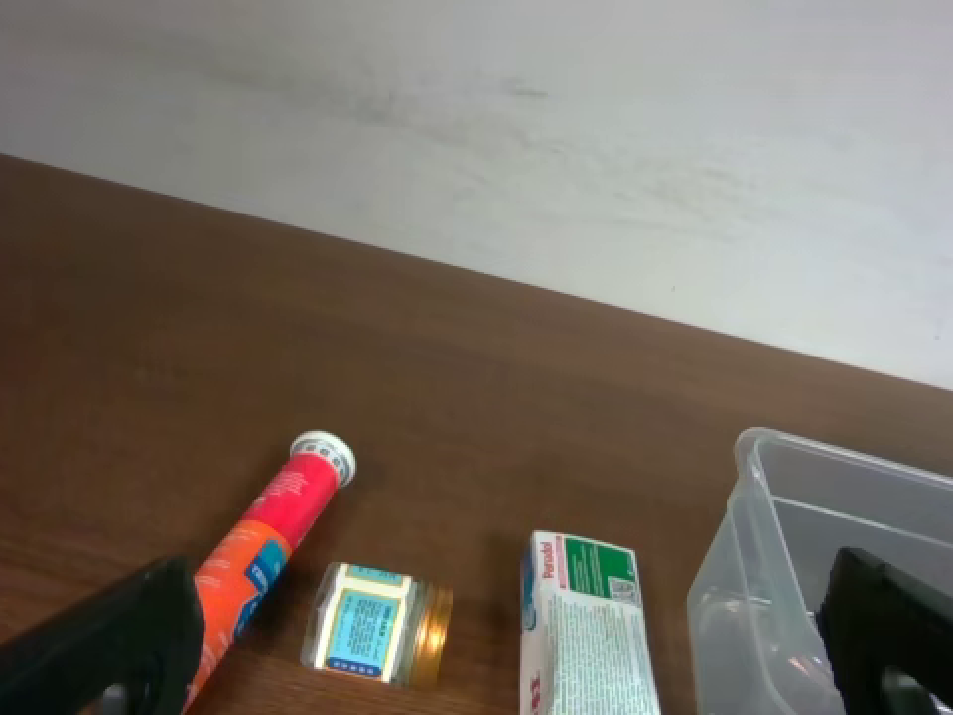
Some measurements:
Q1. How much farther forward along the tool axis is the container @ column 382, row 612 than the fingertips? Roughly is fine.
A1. 10 cm

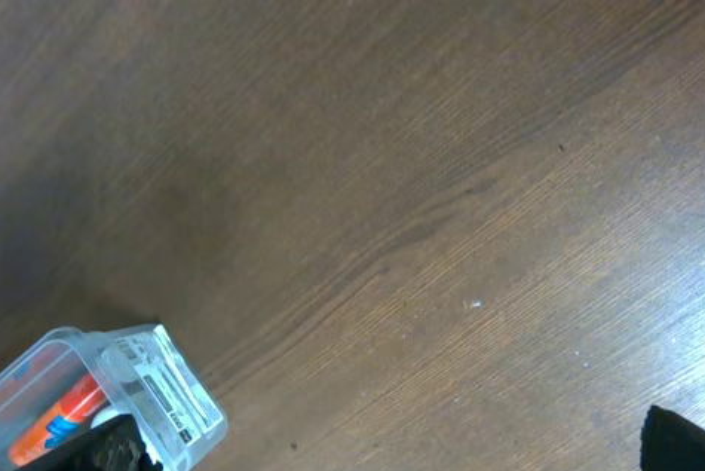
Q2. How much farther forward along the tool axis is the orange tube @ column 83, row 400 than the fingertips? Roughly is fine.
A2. 23 cm

